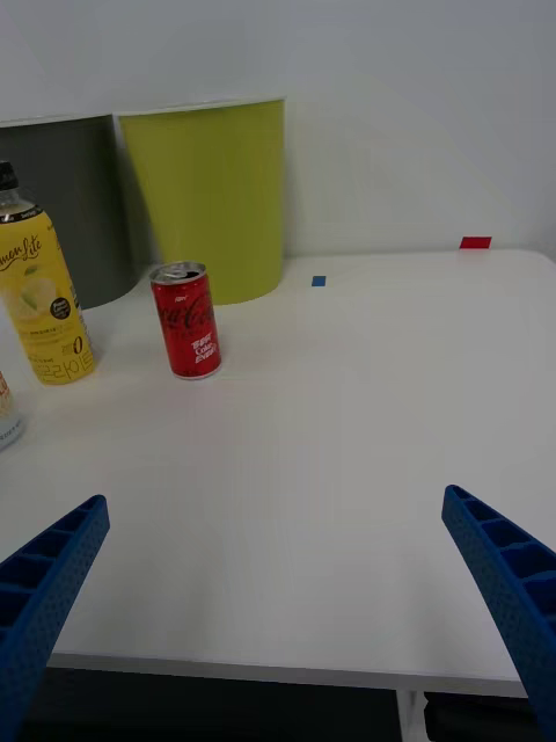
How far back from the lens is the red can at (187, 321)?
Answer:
414mm
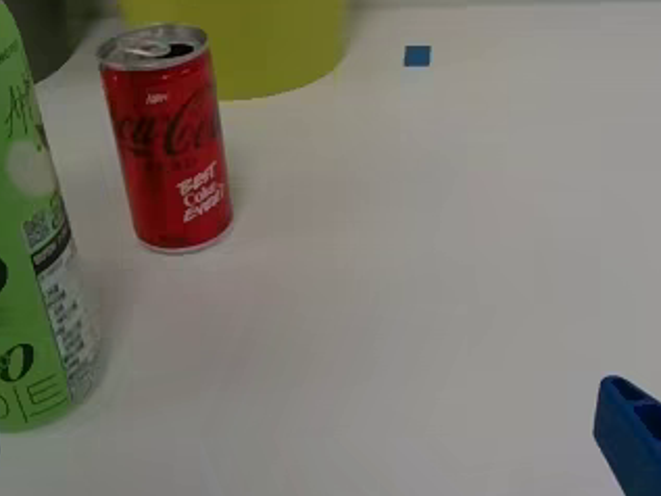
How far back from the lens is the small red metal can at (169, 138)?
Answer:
377mm
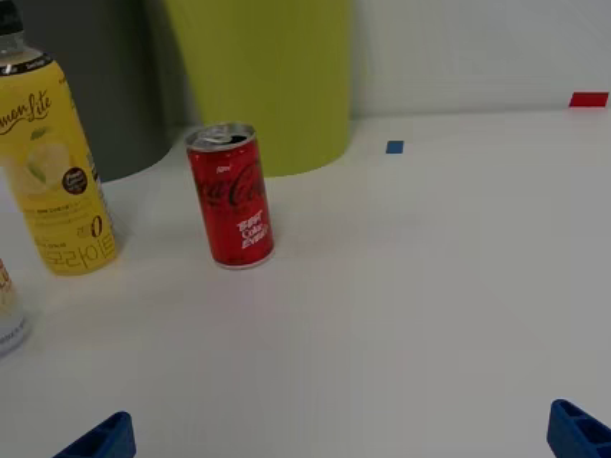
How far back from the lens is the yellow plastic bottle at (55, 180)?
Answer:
413mm
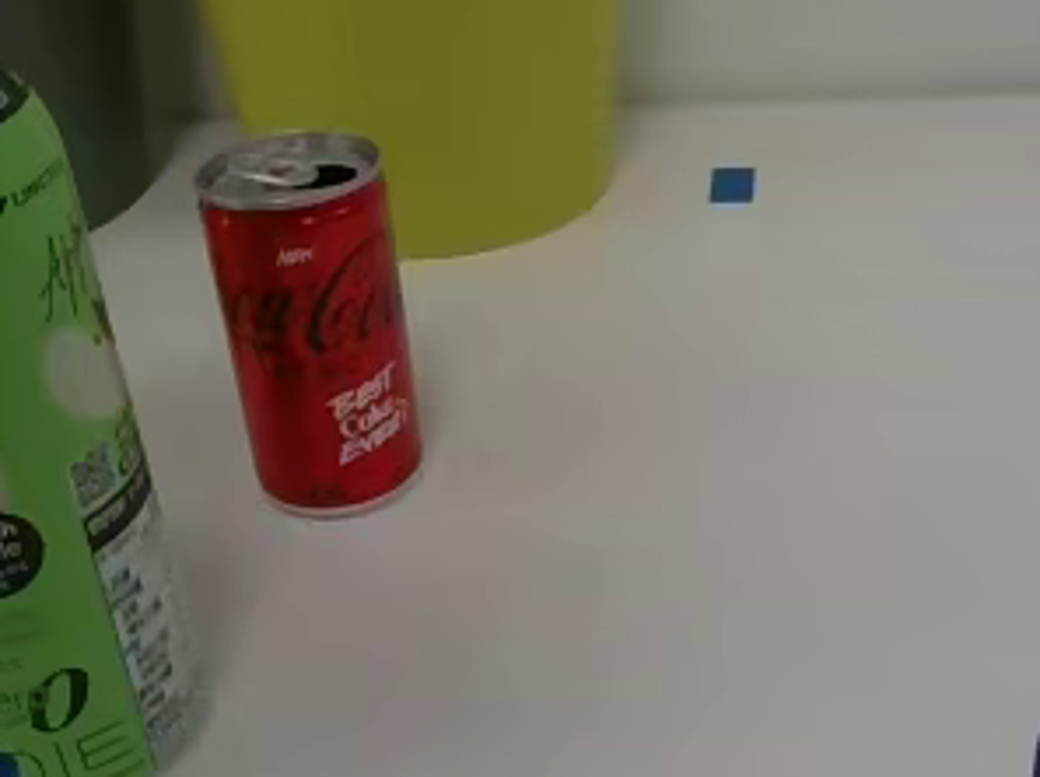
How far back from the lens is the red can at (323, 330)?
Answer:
378mm
